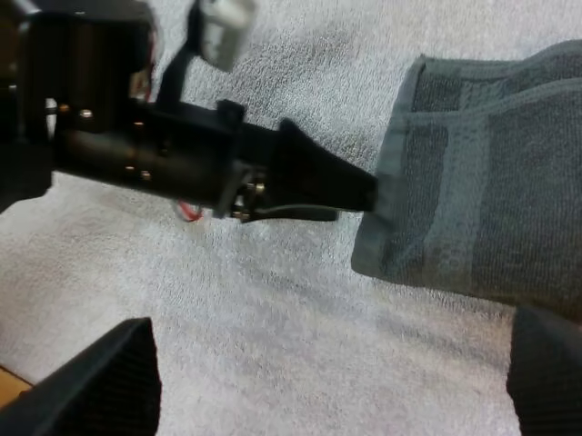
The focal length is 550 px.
Looking through the camera, the point at (x=39, y=46) is about 8.8 inches away.
The distance separating the point at (x=39, y=46) and the point at (x=346, y=121) is roughly 10.1 inches.
Of the two, the point at (x=69, y=304) and the point at (x=526, y=114), the one nearest the camera is the point at (x=526, y=114).
Relative to the point at (x=139, y=121), the point at (x=346, y=121) is further back by 6.3 inches.
The point at (x=404, y=376) lies at roughly 14.8 inches from the camera.
